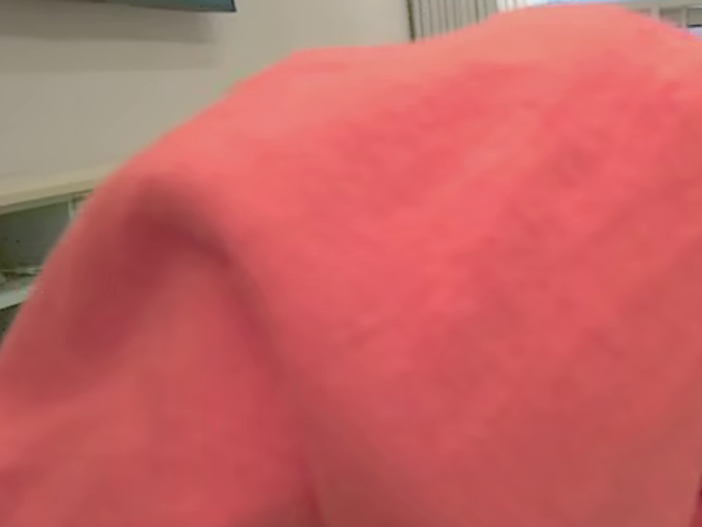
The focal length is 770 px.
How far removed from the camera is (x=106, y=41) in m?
2.166

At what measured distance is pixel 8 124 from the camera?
192.2 centimetres

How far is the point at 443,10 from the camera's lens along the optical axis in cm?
360.6

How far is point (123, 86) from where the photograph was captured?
221.1 centimetres

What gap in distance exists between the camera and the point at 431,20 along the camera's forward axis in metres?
3.571

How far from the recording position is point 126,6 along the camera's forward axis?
223.6 cm
